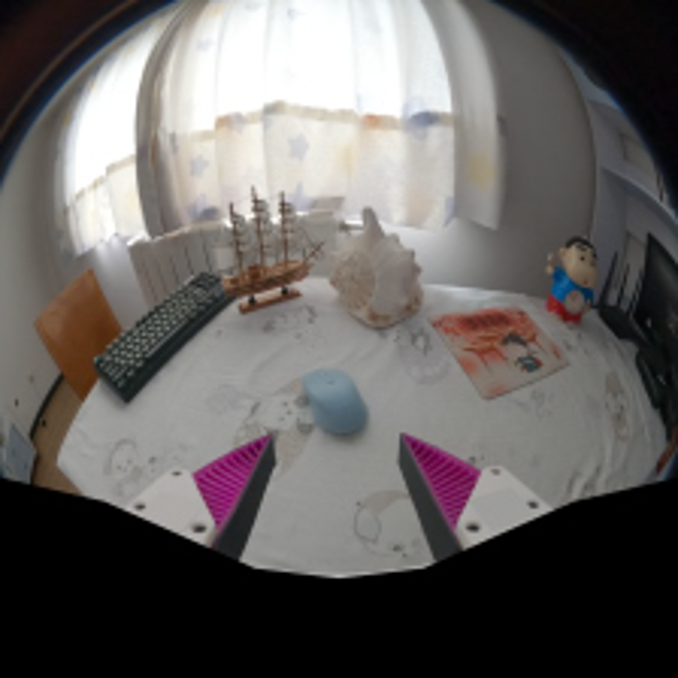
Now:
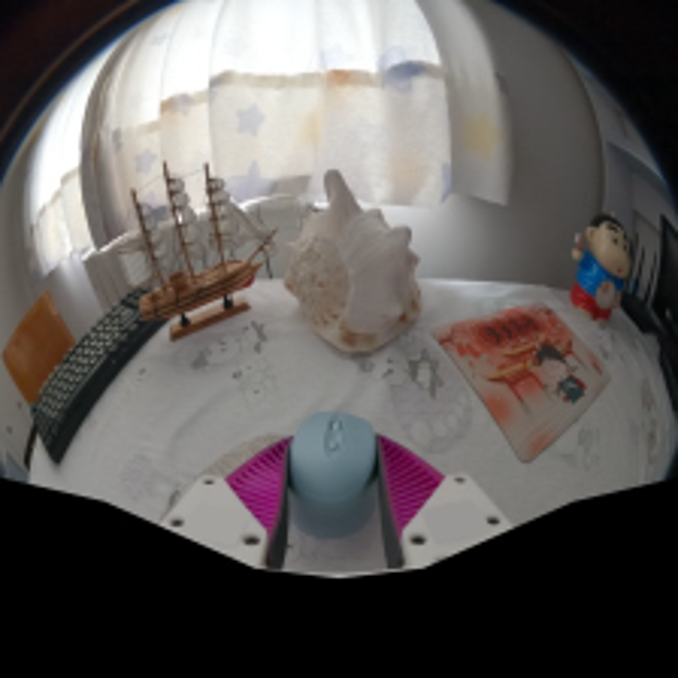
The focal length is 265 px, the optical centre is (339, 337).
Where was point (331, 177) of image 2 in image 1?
[366, 212]
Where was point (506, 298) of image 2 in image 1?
[488, 300]
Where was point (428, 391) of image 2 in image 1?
[422, 352]
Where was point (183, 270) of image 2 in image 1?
[257, 264]
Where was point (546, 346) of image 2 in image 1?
[512, 334]
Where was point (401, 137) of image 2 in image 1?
[416, 175]
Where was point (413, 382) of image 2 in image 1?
[412, 346]
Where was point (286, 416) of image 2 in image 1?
[333, 359]
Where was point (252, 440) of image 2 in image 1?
[312, 371]
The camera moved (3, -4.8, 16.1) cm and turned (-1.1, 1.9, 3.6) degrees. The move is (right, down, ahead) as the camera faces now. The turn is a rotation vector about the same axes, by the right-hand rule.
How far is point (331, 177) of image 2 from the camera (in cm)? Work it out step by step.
In image 1: (366, 212)
Lens distortion: too large to triangulate
Depth: about 25.6 cm
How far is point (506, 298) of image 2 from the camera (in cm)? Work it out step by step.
In image 1: (488, 300)
Lens distortion: too large to triangulate
Depth: about 38.3 cm
